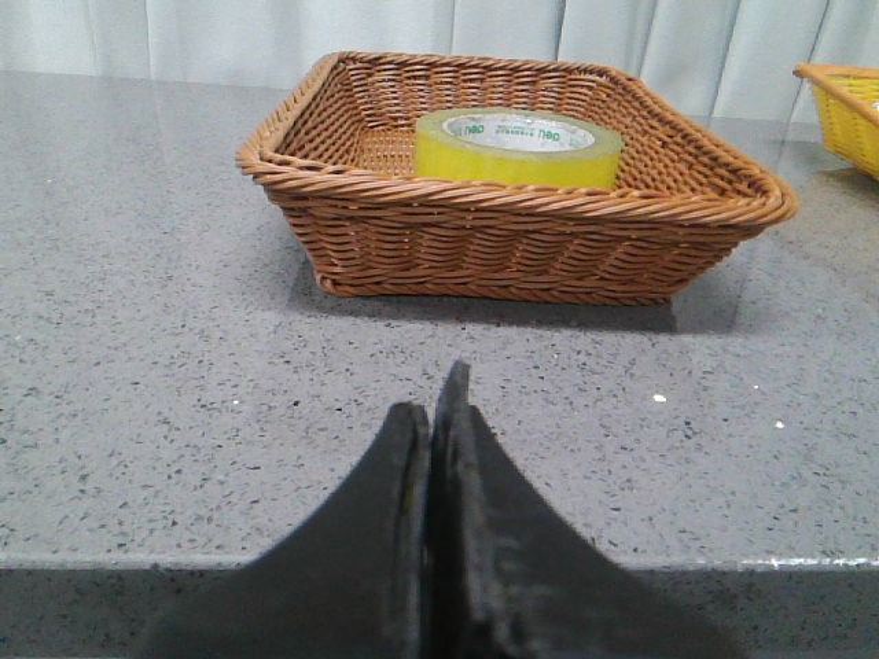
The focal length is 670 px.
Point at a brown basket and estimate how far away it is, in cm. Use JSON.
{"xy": [508, 235], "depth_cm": 27.9}
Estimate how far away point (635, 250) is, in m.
0.29
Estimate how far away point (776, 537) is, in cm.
19.9
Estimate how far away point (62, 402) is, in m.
0.23
